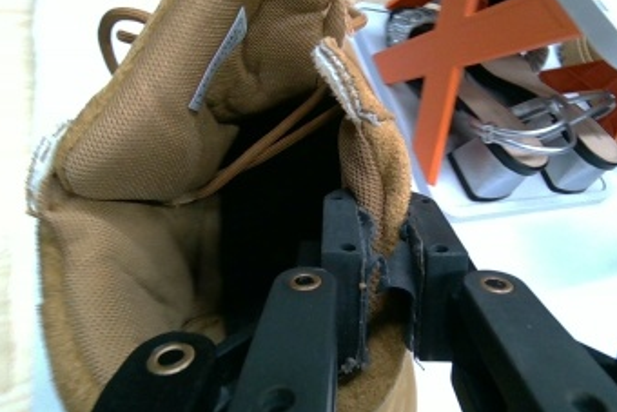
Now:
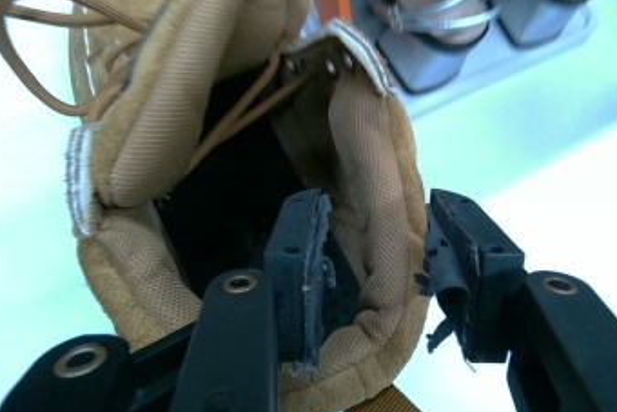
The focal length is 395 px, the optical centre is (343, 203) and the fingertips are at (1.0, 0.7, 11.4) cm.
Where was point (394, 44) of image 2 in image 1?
[468, 153]
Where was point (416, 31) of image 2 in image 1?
[498, 144]
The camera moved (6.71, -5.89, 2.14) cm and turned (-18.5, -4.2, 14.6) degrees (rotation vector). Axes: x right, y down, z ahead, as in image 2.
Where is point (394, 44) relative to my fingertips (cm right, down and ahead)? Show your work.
In image 1: (468, 153)
Lens distortion: small
Without the rotation = (468, 153) rotated by (18.5, 4.2, -14.6) degrees = (480, -30)
Parallax in x = 480 - 394 = 86 px
Pixels from centre = 480 - 343 = 137 px
Depth = (focal length * move right - pixels from centre * move ahead) / parallax = (395 * 6.71 - 137 * 2.14) / 86 = (2650.45 - 293.18) / 86 = 2357.27 / 86 = 27.4 cm
Right of the camera = (x - centre x) * depth / focal length = (394 - 343) * 27.4 / 395 = 3.5 cm
Down from the camera = (y - centre y) * depth / focal length = (44 - 203) * 27.4 / 395 = -11.0 cm
From the fingertips = (right, down, depth) - fingertips = (3.5, -11.0, 27.4) - (1.0, 0.7, 11.4) = (2.5, -11.7, 16.0) cm
Between the fingers? no
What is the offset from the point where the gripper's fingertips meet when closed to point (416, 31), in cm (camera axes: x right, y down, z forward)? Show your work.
In image 1: (498, 144)
Lens distortion: small
Without the rotation = (498, 144) rotated by (18.5, 4.2, -14.6) degrees = (514, -52)
Parallax in x = 514 - 416 = 98 px
Pixels from centre = 514 - 343 = 171 px
Depth = (focal length * move right - pixels from centre * move ahead) / parallax = (395 * 6.71 - 171 * 2.14) / 98 = (2650.45 - 365.94) / 98 = 2284.51 / 98 = 23.3 cm
Right of the camera = (x - centre x) * depth / focal length = (416 - 343) * 23.3 / 395 = 4.3 cm
Down from the camera = (y - centre y) * depth / focal length = (31 - 203) * 23.3 / 395 = -10.1 cm
From the fingertips = (right, down, depth) - fingertips = (4.3, -10.1, 23.3) - (1.0, 0.7, 11.4) = (3.3, -10.8, 11.9) cm
Between the fingers? no
